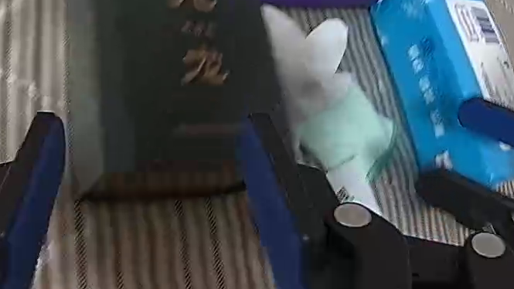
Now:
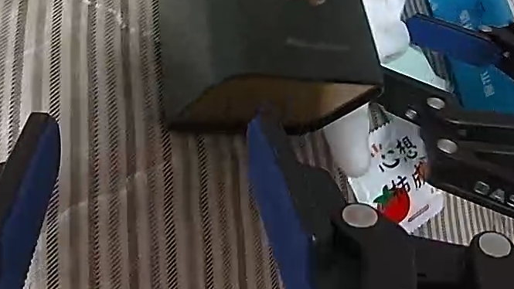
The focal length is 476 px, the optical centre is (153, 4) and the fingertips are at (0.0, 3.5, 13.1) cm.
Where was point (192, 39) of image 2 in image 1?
[93, 119]
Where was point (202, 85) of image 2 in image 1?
[96, 170]
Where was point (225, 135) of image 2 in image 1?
[140, 204]
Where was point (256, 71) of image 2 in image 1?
[145, 163]
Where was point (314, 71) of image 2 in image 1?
[210, 157]
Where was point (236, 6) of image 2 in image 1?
[127, 93]
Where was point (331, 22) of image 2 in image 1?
[233, 99]
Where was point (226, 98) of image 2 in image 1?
[122, 181]
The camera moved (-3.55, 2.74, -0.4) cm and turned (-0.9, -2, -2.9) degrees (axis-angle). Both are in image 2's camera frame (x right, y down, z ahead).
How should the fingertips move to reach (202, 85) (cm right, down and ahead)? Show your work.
Match in image 1: (96, 170)
Lens distortion: small
Without the rotation = (96, 170) rotated by (0.9, 2, 2.9) degrees = (105, 158)
Parallax in x = 105 − 202 = -97 px
Pixels from centre = 105 − 153 = -48 px
Depth = (focal length × move right − pixels from centre × move ahead) ÷ parallax = (476 × (-3.55) − (-48) × (-0.4)) ÷ (-97) = (-1689.8 − 19.2) ÷ (-97) = -1709 ÷ (-97) = 17.6 cm
Right of the camera = (x − centre x) × depth ÷ focal length = (202 − 153) × 17.6 ÷ 476 = 1.8 cm
Down from the camera = (y − centre y) × depth ÷ focal length = (85 − 4) × 17.6 ÷ 476 = 3.0 cm
Offset = (right, down, depth) − fingertips = (1.8, 3.0, 17.6) − (0.0, 3.5, 13.1) = (1.8, -0.5, 4.5) cm
If I closed now, would that point be between the fingertips? no
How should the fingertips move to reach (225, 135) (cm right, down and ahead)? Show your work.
Match in image 1: (140, 204)
Lens distortion: noticeable, but triangulation still works here
Without the rotation = (140, 204) rotated by (0.9, 2, 2.9) degrees = (147, 195)
Parallax in x = 147 − 225 = -78 px
Pixels from centre = 147 − 153 = -6 px
Depth = (focal length × move right − pixels from centre × move ahead) ÷ parallax = (476 × (-3.55) − (-6) × (-0.4)) ÷ (-78) = (-1689.8 − 2.4) ÷ (-78) = -1692.2 ÷ (-78) = 21.7 cm
Right of the camera ≈ 3.4 cm
Down from the camera ≈ 6.2 cm
Offset = (right, down, depth) − fingertips = (3.4, 6.2, 21.7) − (0.0, 3.5, 13.1) = (3.4, 2.7, 8.6) cm
If I closed now, would that point be between the fingertips? no
